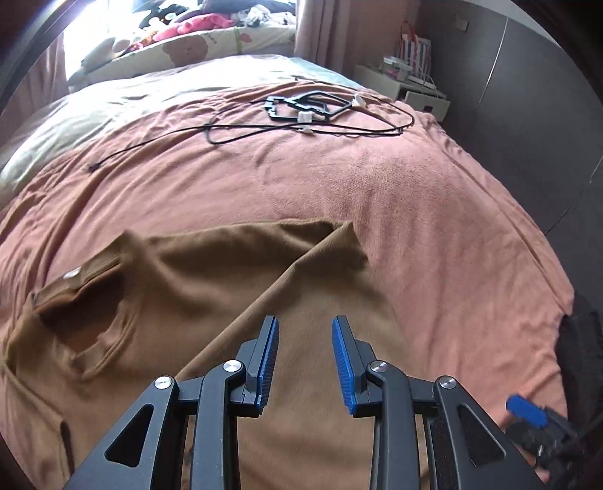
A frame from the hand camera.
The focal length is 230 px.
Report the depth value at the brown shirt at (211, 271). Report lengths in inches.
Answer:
6.8 inches
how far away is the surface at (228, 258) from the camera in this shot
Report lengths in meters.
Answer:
0.178 meters
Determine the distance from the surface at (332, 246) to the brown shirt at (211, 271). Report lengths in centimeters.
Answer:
9.8 centimeters
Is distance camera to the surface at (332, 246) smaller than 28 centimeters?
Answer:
yes
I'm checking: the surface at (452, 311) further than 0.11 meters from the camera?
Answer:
yes
